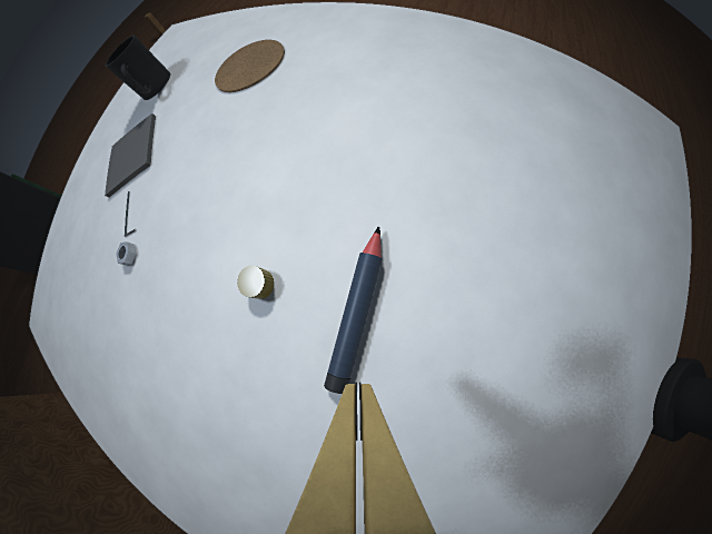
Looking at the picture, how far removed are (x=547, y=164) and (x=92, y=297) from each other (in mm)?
573

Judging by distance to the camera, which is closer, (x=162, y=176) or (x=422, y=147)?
(x=422, y=147)

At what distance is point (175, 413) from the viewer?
9.38 inches

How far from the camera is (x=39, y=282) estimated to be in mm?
340

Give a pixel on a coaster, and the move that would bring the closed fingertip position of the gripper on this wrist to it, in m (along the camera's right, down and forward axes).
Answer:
(249,66), offset (-0.140, -0.316, 0.184)

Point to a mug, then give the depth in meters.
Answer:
[138, 68], 0.280 meters

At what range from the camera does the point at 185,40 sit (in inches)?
14.44

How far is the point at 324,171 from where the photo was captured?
0.831 feet

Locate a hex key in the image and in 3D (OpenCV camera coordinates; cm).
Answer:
(127, 217), at (-30.1, -6.5, 29.6)

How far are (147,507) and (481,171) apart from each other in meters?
0.785

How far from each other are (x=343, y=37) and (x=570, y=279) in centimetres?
37.2

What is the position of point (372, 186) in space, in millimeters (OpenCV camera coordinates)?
(14, -69, 243)

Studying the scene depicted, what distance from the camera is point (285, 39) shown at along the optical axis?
0.306m

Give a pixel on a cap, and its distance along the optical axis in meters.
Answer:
[255,283], 0.225 meters

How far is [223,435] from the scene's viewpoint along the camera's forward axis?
0.226 m

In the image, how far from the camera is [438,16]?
274 millimetres

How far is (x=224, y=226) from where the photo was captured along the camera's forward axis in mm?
262

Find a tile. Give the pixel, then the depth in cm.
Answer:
(130, 155), 30.8 cm

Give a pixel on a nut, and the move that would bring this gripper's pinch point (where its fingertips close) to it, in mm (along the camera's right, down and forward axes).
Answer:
(129,253), offset (-269, -69, 154)

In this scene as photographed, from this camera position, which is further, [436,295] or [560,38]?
[560,38]

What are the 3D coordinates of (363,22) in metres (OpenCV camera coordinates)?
(0.010, -0.323, 0.289)

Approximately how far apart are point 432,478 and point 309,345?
0.155 meters
